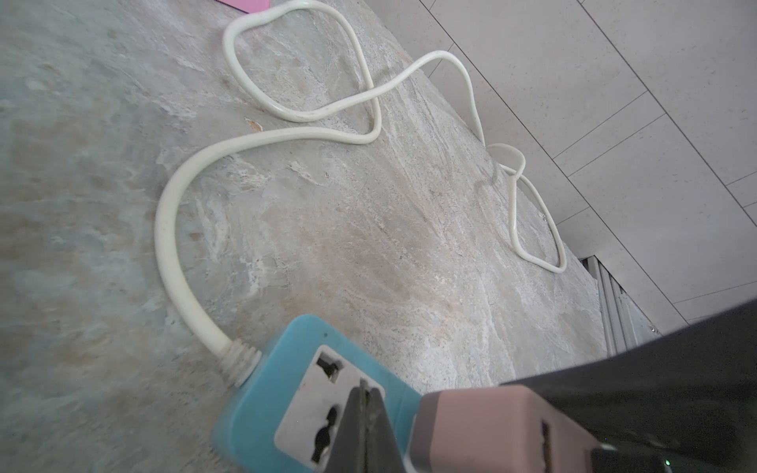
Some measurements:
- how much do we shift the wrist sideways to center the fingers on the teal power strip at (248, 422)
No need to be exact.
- 4 cm to the left
